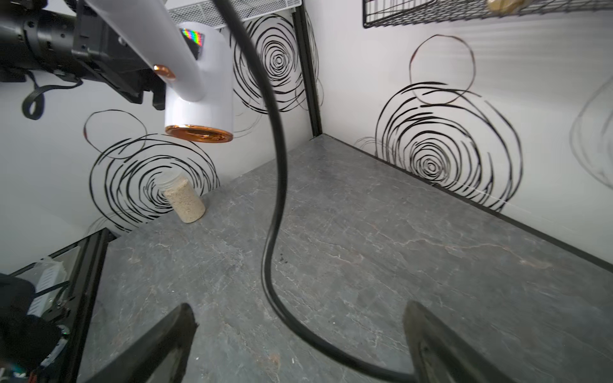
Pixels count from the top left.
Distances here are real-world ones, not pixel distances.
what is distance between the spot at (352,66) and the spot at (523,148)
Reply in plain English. Roughly 40.2 cm.
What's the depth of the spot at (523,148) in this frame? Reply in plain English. Approximately 34.7 cm.
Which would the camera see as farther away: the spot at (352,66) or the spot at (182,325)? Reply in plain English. The spot at (352,66) is further.
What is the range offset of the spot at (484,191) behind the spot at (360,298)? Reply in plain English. About 9.4 cm.
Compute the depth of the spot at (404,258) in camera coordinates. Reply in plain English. It's roughly 36.3 cm from the lens.
